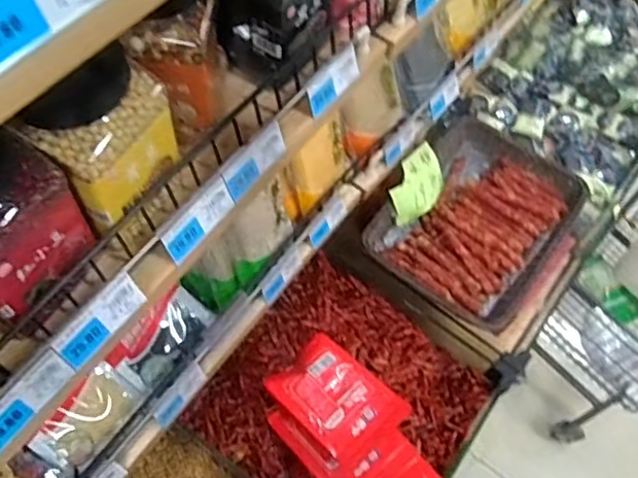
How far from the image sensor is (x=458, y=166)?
1.302m

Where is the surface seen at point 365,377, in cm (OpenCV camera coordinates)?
(7.6, 22.5, 101.9)

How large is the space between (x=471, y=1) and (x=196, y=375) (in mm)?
776

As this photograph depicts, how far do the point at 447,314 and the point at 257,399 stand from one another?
0.364 metres

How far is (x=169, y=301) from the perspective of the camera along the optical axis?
0.800 m

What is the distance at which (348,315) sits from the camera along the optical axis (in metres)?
1.143

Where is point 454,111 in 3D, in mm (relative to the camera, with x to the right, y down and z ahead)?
(324, -305, 1501)

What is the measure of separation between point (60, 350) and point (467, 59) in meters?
0.850

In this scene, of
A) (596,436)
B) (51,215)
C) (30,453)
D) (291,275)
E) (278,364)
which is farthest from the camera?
(596,436)

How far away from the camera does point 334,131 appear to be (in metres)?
0.887

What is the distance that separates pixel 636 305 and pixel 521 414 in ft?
1.688

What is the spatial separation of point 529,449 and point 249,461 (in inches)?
43.06

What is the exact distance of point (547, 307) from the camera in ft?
4.353

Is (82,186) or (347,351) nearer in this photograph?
(82,186)

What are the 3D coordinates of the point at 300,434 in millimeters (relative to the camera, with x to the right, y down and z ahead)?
(-28, 307, 986)

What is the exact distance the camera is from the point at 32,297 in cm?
49.4

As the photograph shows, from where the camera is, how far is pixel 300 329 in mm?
1106

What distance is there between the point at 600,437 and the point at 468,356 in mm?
960

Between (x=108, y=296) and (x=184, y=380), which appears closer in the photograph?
(x=108, y=296)

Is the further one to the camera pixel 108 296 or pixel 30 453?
pixel 30 453

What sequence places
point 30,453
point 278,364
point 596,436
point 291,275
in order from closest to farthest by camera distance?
point 30,453
point 291,275
point 278,364
point 596,436

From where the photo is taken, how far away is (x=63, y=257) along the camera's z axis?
20.06 inches

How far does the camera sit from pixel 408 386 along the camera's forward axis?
3.595 feet
